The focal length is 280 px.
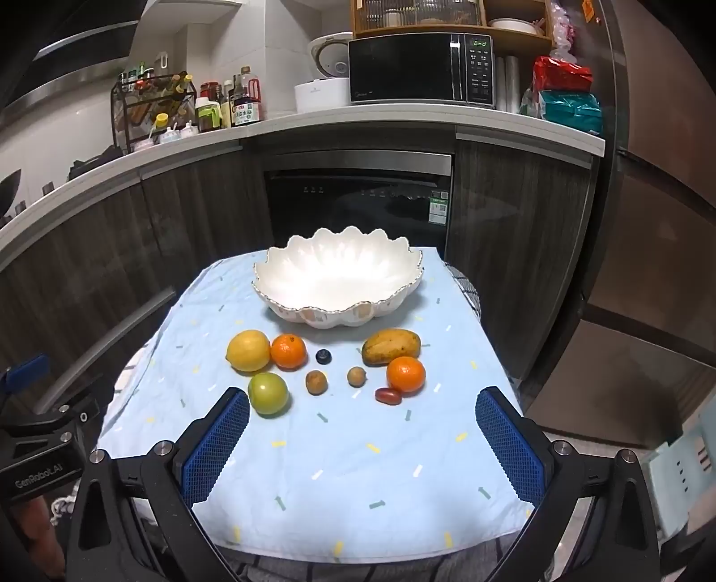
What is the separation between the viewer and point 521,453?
0.225 feet

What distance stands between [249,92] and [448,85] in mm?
661

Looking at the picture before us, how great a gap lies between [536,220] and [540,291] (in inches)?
7.31

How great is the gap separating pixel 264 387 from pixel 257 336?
83 millimetres

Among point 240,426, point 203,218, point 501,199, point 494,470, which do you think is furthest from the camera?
point 203,218

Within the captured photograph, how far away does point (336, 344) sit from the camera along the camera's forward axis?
0.390 metres

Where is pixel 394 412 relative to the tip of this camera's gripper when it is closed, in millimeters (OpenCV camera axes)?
(36, 80, 164)

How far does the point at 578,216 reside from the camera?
451mm

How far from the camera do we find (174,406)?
0.288 m

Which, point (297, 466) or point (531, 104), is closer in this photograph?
point (297, 466)

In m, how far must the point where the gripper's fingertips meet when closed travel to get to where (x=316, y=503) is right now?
0.170

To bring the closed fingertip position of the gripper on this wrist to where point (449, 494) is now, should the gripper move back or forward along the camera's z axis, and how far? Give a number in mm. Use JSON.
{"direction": "forward", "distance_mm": 78}

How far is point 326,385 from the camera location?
1.051 feet

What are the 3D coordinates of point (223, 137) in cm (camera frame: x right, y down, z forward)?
(-40.6, -50.1, 61.7)

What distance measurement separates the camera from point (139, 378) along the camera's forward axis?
0.316 m

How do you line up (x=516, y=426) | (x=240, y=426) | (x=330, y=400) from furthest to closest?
(x=330, y=400), (x=240, y=426), (x=516, y=426)

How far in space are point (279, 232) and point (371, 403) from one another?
0.762 metres

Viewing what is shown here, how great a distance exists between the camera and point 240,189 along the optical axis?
775 millimetres

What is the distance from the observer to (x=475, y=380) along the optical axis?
31.8cm

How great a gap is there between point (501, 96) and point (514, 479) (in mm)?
1111

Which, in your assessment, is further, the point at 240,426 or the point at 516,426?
the point at 240,426

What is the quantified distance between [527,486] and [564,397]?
0.751 metres

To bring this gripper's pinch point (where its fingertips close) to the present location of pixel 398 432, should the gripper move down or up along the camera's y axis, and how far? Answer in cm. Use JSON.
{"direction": "down", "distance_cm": 9.5}

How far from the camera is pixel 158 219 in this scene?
1.802ft

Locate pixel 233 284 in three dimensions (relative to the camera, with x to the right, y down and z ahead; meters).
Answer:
(-0.267, -0.050, 0.528)

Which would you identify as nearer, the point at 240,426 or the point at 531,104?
the point at 240,426

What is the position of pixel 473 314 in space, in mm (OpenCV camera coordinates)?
(178, 9, 417)
